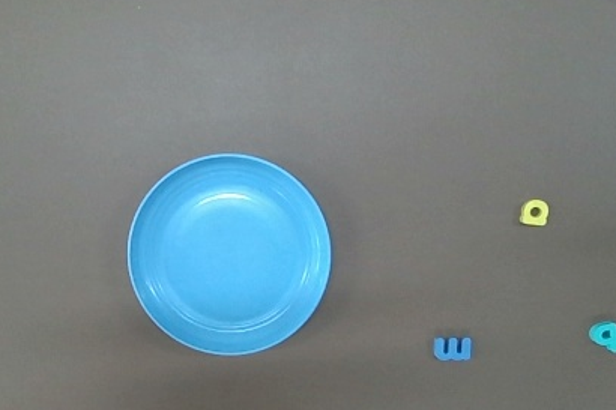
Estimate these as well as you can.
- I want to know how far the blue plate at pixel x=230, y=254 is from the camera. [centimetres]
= 58
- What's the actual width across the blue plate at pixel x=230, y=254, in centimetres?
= 20
